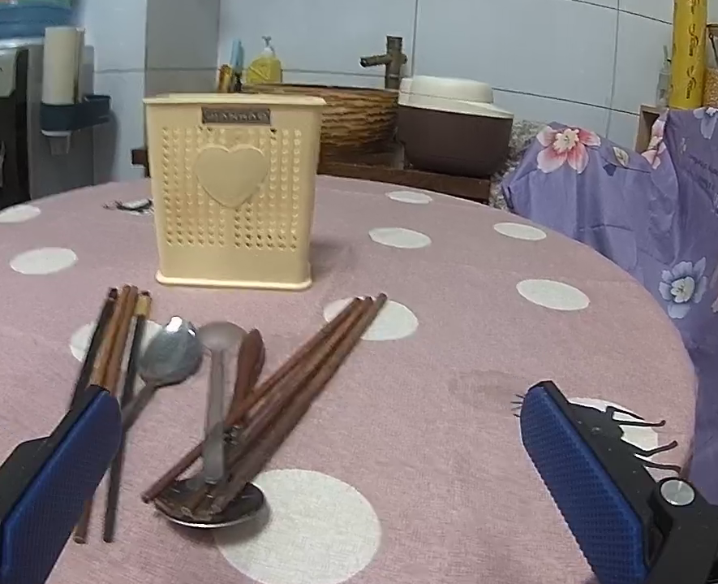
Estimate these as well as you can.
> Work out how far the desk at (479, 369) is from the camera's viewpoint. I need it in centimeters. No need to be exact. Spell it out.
Thirty-three centimetres.
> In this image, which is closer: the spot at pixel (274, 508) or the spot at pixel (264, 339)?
The spot at pixel (274, 508).
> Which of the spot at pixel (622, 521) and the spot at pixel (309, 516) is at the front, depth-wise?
The spot at pixel (622, 521).
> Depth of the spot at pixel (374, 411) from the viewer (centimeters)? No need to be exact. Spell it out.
Twenty-eight centimetres.
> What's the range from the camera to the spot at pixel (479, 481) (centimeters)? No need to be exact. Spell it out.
Twenty-three centimetres.
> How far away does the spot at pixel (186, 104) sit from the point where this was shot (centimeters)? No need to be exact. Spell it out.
Thirty-four centimetres.
